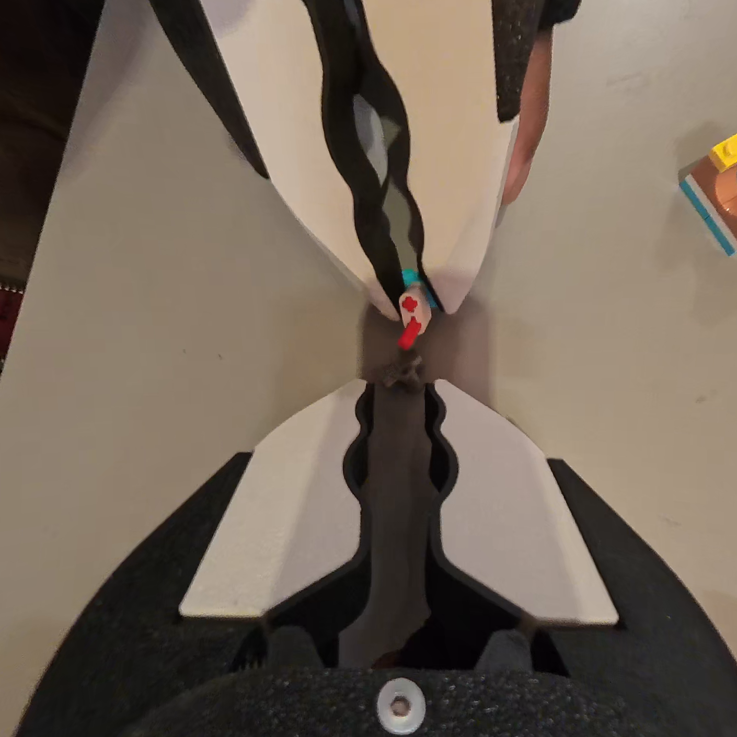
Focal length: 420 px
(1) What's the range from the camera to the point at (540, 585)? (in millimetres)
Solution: 63 mm
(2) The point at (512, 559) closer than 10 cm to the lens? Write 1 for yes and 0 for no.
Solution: 1
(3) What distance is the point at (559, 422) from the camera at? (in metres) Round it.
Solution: 0.15 m
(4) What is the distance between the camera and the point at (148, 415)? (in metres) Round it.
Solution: 0.17 m
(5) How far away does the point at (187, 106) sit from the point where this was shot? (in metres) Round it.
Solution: 0.20 m
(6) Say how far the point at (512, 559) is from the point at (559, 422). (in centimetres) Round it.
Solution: 9 cm
